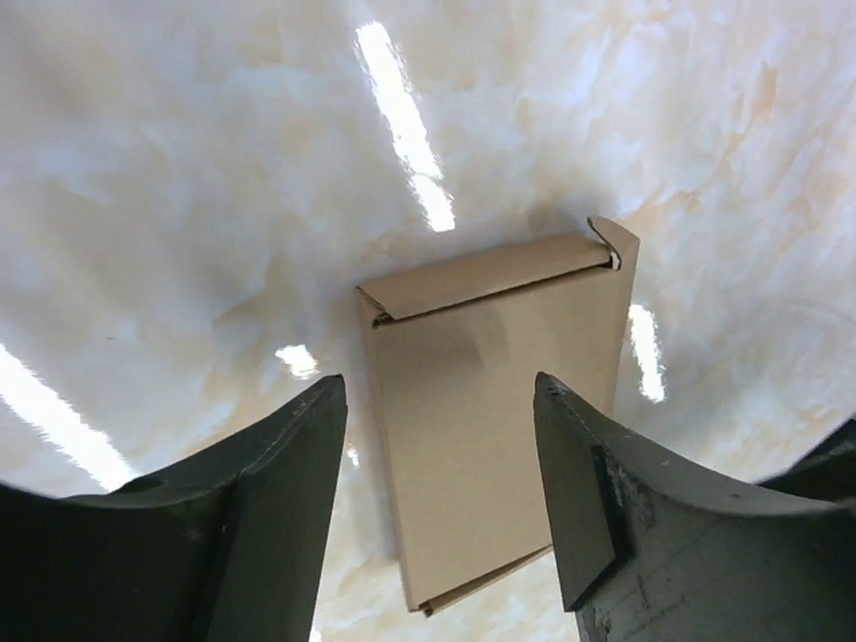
The forward distance from the fingertips along the approach axis to the plain brown cardboard box at (462, 331) is 1.7 centimeters.
